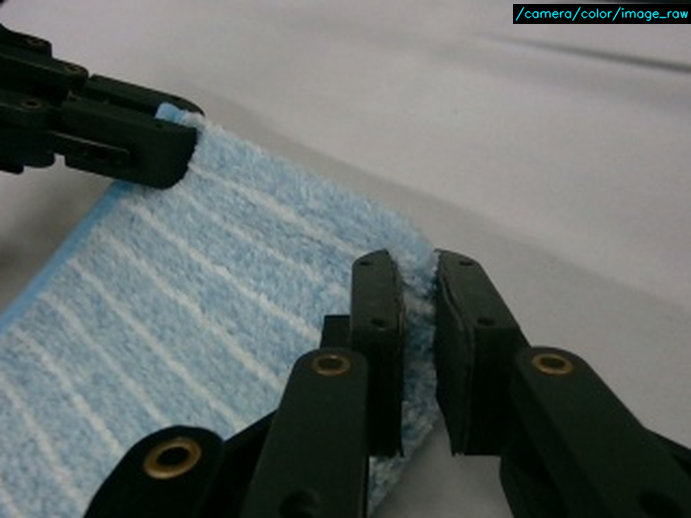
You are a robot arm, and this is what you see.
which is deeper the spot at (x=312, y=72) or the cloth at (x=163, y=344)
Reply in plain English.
Looks like the spot at (x=312, y=72).
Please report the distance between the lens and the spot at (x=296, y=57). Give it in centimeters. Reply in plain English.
Around 21.3 centimeters.
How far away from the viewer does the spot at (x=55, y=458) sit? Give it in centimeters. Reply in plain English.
Roughly 14.0 centimeters from the viewpoint.
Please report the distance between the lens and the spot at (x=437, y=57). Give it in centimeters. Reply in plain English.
It's roughly 17.6 centimeters from the lens.
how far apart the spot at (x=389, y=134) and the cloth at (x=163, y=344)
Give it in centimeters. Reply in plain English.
About 10.5 centimeters apart.
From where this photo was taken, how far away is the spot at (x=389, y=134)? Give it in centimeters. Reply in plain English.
16.7 centimeters.
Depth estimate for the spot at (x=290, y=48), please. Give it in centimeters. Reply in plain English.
That's 21.8 centimeters.
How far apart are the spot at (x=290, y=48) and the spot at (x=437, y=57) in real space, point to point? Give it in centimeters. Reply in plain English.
The distance is about 7.6 centimeters.
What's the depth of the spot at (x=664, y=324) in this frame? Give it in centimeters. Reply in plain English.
Estimated at 10.4 centimeters.
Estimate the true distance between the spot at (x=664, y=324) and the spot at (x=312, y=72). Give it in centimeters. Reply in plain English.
Just about 16.3 centimeters.
